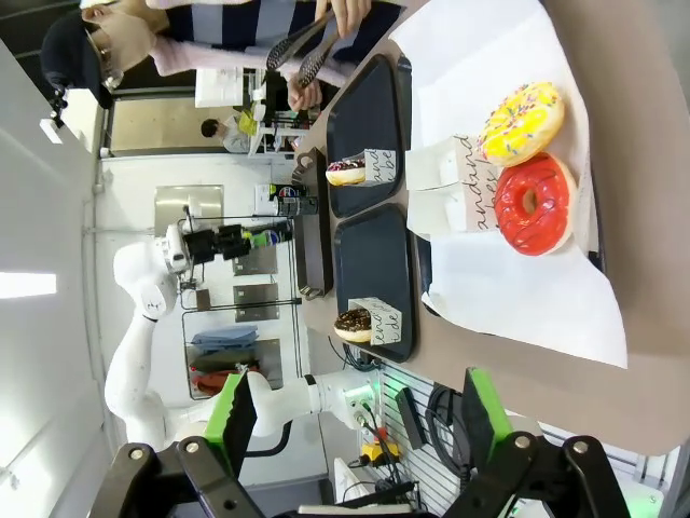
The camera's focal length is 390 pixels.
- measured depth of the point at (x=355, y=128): 27.9 in
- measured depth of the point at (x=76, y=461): 90.5 in
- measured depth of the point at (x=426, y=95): 18.4 in
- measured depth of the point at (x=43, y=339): 86.9 in
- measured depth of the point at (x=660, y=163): 9.0 in
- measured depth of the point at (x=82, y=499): 87.4 in
